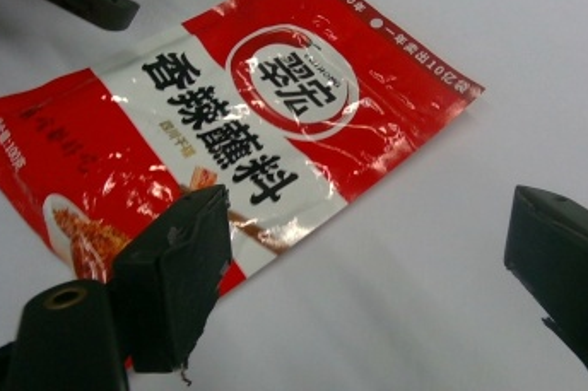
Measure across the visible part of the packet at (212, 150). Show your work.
True span ≈ 22.1 cm
Opposite edges: (33, 227), (434, 56)
Span in the image = √((434 − 33)² + (227 − 56)²) = 436 px
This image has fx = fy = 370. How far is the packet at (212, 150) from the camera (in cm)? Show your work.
Distance from the camera = focal length × true span / span in the image = 370 × 22.1 / 436 = 18.8 cm
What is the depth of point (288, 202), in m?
0.177
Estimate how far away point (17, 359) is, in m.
0.049
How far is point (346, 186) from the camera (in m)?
0.187
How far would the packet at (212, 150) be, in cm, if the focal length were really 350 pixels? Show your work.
Distance from the camera = focal length × true span / span in the image = 350 × 22.1 / 436 = 17.7 cm
